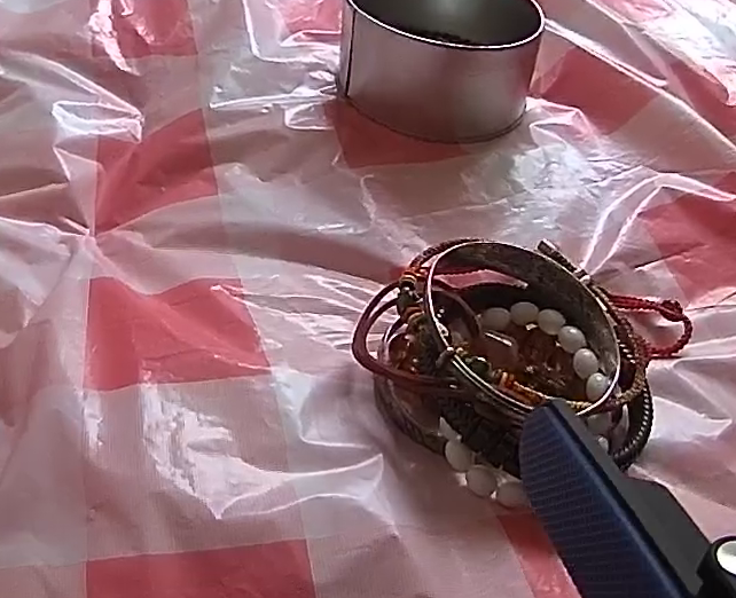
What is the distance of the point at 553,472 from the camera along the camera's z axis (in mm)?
106

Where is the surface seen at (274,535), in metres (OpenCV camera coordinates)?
(-0.022, 0.061, 0.173)

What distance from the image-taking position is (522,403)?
18.9 cm

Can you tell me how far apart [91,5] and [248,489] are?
29.3cm

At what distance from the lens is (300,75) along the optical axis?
0.336m

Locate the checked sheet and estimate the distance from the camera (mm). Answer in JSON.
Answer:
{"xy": [122, 173], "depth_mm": 292}

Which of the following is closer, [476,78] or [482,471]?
[482,471]

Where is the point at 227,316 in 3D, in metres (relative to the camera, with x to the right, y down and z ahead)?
(-0.046, 0.006, 0.231)

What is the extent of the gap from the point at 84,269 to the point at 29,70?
0.454 feet

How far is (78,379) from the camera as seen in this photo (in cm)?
19.5

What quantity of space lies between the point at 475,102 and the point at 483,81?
1.1 cm

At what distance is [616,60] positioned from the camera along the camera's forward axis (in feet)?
1.165

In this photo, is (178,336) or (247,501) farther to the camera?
(178,336)

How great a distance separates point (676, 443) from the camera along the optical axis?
0.690 ft

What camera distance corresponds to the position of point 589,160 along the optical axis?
314 mm

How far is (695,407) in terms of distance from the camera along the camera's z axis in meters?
0.221

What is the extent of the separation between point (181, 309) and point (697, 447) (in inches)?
6.97

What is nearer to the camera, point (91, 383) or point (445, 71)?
point (91, 383)
